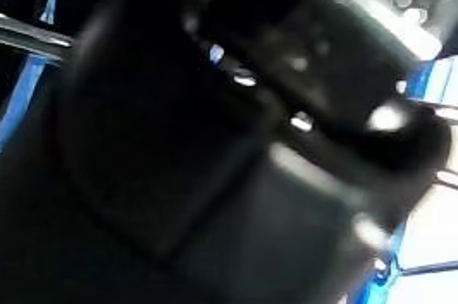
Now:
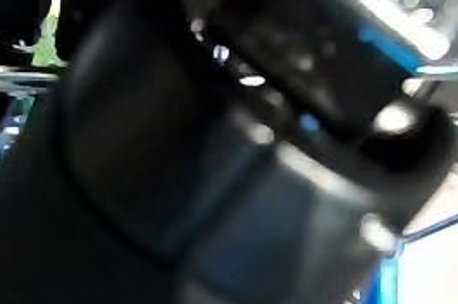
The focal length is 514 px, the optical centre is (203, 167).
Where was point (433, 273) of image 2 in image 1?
out of view
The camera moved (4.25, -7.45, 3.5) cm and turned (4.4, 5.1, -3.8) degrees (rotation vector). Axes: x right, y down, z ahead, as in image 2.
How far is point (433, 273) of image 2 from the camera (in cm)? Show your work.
In image 1: out of view, so can't triangulate
Depth ≈ 82.0 cm
